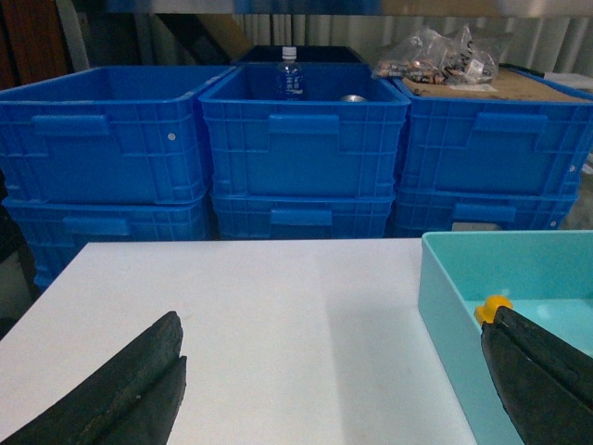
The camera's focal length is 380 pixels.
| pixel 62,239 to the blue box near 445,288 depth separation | 25.8 cm |
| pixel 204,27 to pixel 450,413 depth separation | 91.6 cm |
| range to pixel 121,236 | 61.3 cm |
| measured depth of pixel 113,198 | 58.3 cm |
